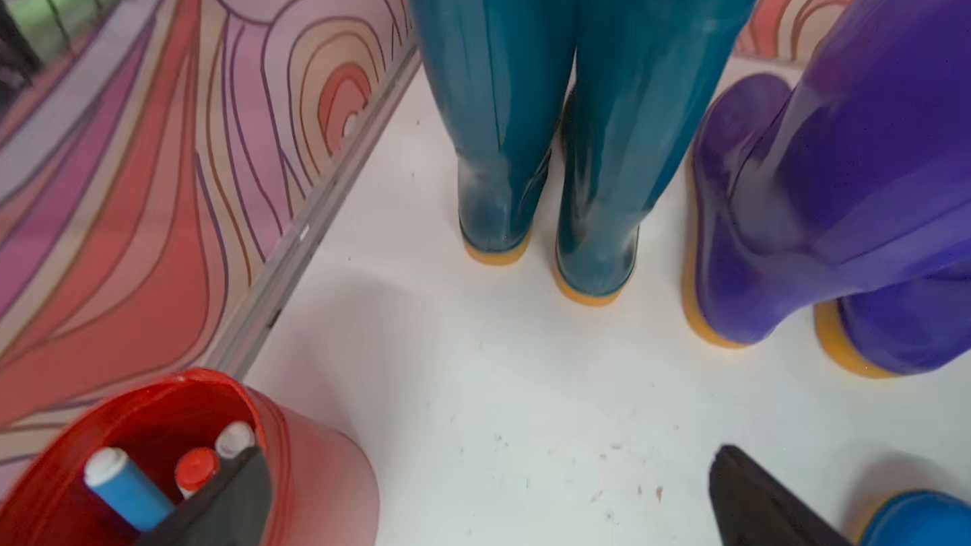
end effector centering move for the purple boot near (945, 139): right: 146 mm, up: 44 mm
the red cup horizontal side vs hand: left
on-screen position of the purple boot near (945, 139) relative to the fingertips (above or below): above
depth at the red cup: 178 mm
